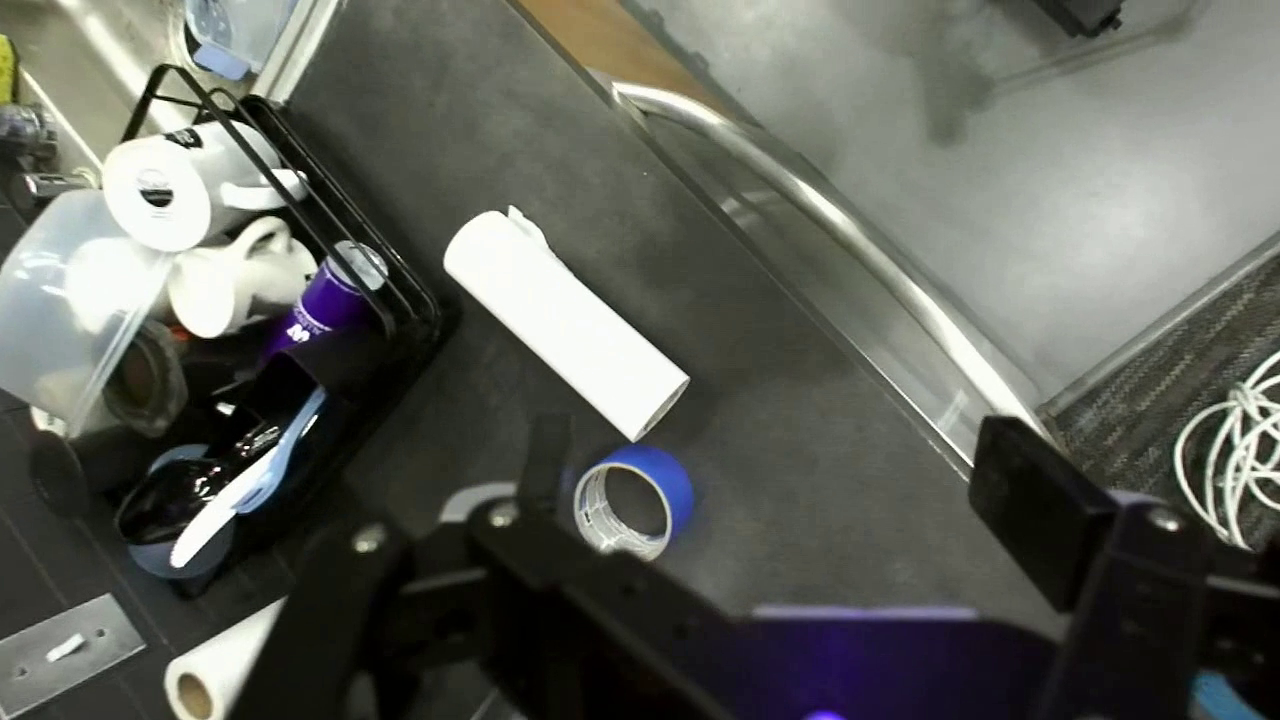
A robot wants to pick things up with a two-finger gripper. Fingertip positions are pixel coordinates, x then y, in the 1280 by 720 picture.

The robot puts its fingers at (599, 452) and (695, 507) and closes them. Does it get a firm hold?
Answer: Yes

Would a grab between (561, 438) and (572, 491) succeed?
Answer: No

